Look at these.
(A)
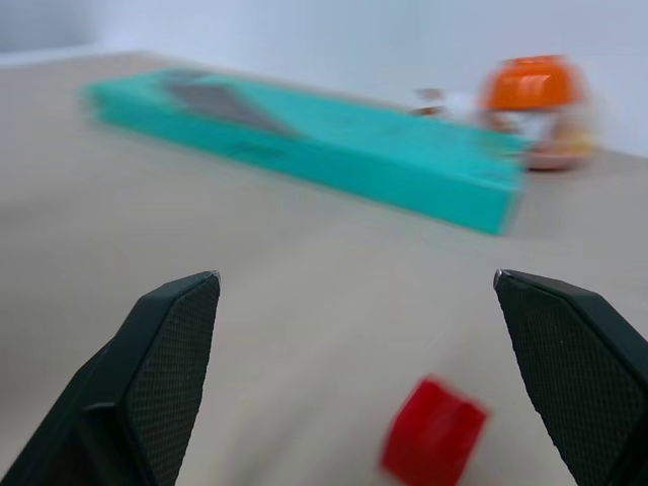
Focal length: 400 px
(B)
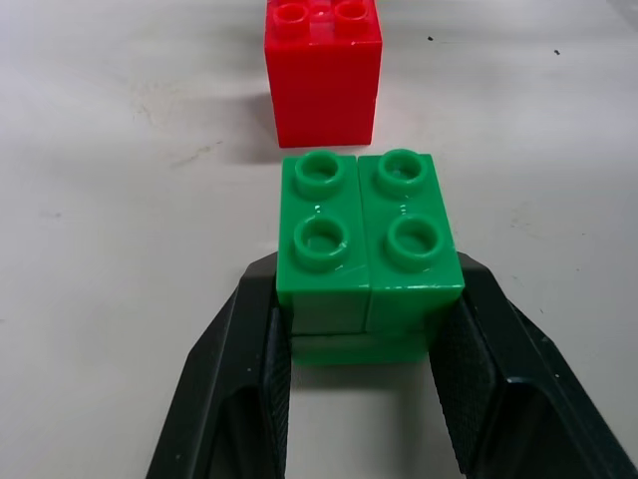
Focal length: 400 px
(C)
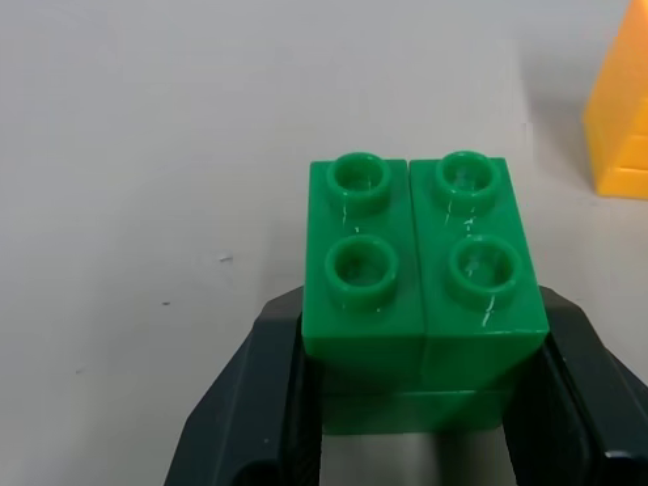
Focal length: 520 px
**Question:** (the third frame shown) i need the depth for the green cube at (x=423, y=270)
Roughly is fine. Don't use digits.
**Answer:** Seven centimetres.

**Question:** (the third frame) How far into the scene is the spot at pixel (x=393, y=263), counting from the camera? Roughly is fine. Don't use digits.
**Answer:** Seven centimetres.

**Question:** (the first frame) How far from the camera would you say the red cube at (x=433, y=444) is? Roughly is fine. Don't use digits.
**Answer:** Fourteen centimetres.

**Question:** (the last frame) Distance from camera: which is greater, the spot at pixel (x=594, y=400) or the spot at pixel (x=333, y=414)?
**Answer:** The spot at pixel (x=333, y=414).

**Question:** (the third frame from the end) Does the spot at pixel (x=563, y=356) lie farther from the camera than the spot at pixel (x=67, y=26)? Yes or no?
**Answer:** No.

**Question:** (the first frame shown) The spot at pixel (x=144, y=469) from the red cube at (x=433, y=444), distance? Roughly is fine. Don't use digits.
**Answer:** Eleven centimetres.

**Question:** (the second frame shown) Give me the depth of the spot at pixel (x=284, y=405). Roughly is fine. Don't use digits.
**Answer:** Seven centimetres.

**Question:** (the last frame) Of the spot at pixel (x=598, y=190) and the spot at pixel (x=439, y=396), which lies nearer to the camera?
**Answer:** The spot at pixel (x=439, y=396).

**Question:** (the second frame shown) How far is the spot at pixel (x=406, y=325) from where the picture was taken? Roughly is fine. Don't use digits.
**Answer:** Eight centimetres.

